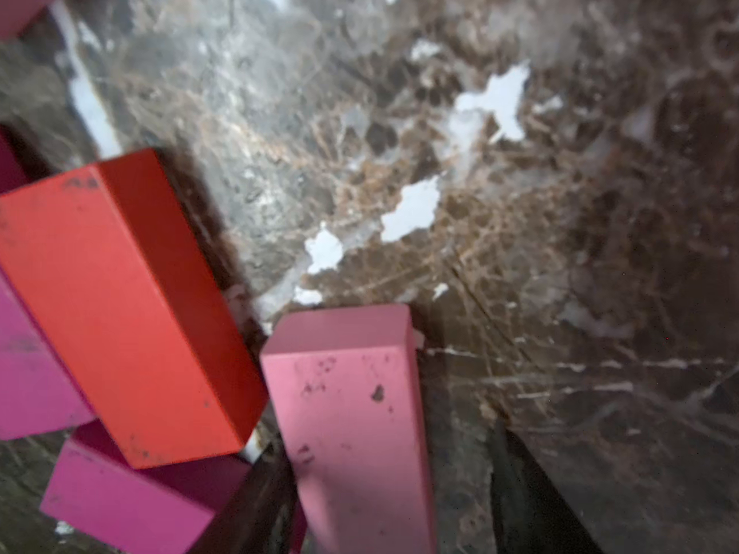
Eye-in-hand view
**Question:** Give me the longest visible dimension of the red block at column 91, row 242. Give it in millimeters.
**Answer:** 60 mm.

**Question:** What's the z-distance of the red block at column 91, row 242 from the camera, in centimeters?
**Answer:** 6.8 cm.

